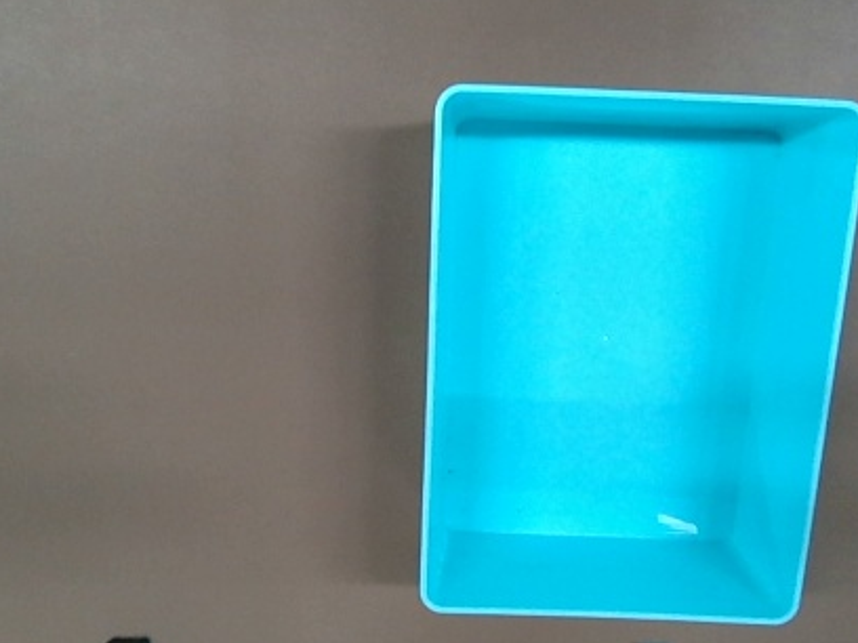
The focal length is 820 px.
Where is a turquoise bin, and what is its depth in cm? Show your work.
Pixel: (642, 249)
Endpoints: (429, 347), (835, 362)
Size in pixels = sqrt((835 - 429)**2 + (362 - 347)**2) = 406 px
Actual size ~ 26.7 cm
Depth = focal length * actual size / size in pixels = 820 * 26.7 / 406 = 53.9 cm
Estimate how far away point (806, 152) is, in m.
0.52
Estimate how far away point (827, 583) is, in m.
0.62
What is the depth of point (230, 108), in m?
0.56
